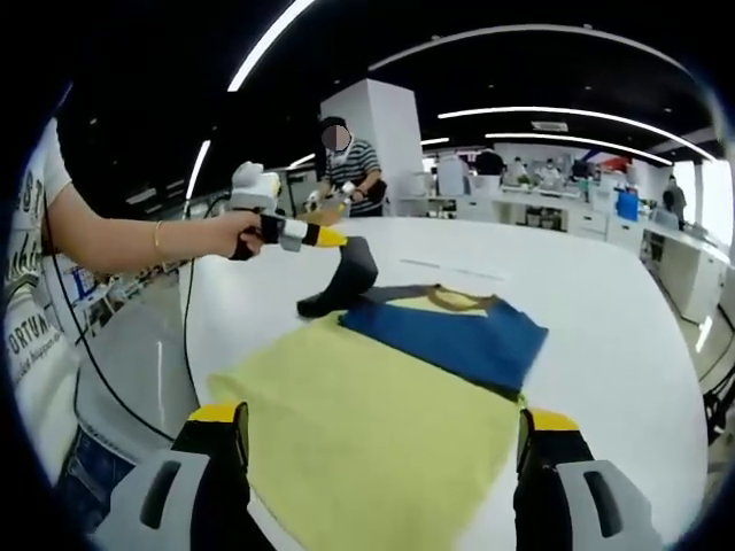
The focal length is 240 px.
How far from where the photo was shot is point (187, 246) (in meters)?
0.239

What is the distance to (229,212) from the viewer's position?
271mm

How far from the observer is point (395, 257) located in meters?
0.682

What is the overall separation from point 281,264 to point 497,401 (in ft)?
2.492

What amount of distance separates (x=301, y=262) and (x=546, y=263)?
0.728m

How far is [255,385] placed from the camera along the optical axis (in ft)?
0.938

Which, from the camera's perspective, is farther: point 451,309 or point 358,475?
point 451,309

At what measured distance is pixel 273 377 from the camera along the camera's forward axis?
297 millimetres

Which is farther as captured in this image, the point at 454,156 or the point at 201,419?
the point at 454,156

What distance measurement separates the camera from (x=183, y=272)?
113.7 cm

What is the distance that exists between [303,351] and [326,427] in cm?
14.1

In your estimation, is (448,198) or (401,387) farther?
(448,198)

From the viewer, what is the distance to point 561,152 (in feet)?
11.436

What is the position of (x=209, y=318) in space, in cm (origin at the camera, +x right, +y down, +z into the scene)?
(-42.4, 5.7, 49.8)

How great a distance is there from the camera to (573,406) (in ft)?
0.571

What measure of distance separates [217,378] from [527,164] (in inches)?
234.87

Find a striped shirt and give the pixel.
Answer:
(345, 172)

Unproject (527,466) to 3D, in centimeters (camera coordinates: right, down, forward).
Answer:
(5.4, 6.3, 6.0)

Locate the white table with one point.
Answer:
(620, 309)

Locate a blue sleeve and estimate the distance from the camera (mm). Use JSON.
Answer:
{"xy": [454, 333], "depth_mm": 327}
